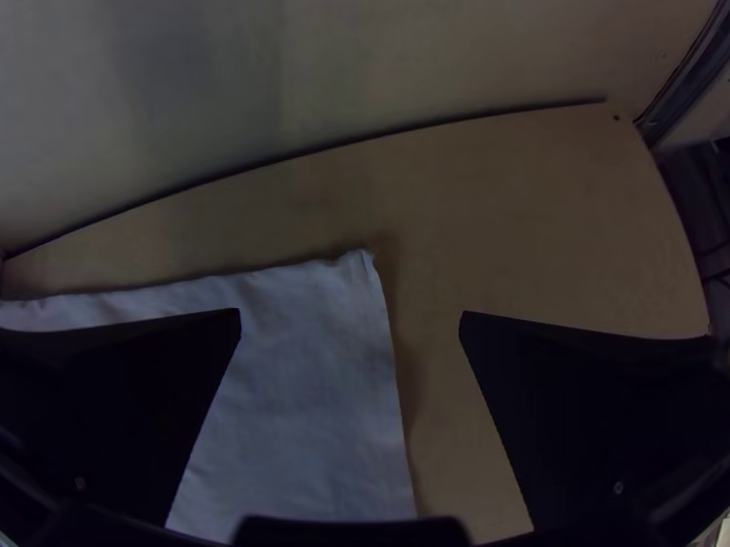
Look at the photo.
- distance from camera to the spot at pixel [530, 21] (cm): 16.7
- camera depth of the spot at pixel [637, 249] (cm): 21.5
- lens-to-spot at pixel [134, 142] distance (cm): 19.4
